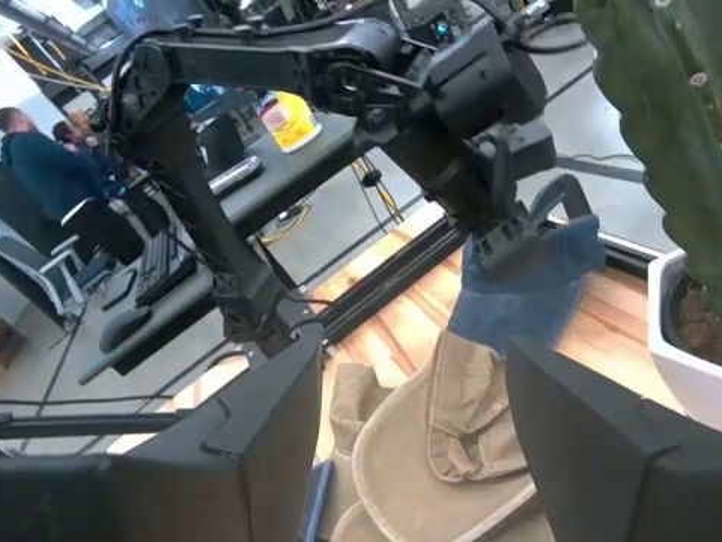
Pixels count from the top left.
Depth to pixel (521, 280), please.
42.5 cm
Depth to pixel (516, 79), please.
32.7 cm
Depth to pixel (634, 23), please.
18.7 cm
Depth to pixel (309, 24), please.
41.2 cm
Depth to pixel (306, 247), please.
337.7 cm
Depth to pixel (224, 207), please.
107.4 cm
